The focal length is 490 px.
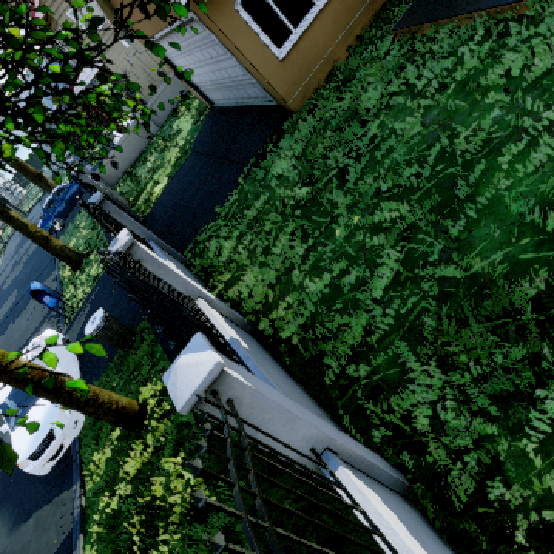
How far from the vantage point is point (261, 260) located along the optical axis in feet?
27.6

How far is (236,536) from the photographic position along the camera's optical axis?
5.62 meters

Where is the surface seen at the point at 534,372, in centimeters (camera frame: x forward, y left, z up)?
(442, -228, -86)

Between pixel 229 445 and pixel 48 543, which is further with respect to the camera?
pixel 48 543

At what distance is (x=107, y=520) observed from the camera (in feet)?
24.8

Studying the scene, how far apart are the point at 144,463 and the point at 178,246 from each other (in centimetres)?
589

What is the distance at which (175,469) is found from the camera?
269 inches

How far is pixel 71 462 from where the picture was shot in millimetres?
9919

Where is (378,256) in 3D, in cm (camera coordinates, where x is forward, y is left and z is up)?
(681, -138, 25)

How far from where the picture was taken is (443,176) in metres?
6.68

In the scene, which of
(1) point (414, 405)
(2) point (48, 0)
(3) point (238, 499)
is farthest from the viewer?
(2) point (48, 0)

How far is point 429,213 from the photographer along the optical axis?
258 inches

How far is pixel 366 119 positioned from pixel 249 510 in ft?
21.7

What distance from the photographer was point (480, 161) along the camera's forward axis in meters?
6.29

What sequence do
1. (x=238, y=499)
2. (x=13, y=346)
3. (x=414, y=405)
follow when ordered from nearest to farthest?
(x=238, y=499)
(x=414, y=405)
(x=13, y=346)

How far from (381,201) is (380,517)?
5.07 m

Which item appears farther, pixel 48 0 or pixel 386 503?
pixel 48 0

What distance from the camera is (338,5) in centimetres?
1069

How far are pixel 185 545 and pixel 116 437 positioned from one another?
12.7 feet

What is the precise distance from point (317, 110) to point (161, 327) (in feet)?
24.5

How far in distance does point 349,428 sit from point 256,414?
1868 mm

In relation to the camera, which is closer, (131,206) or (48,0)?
(131,206)

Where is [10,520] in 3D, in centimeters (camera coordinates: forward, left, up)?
(1033, 584, -534)
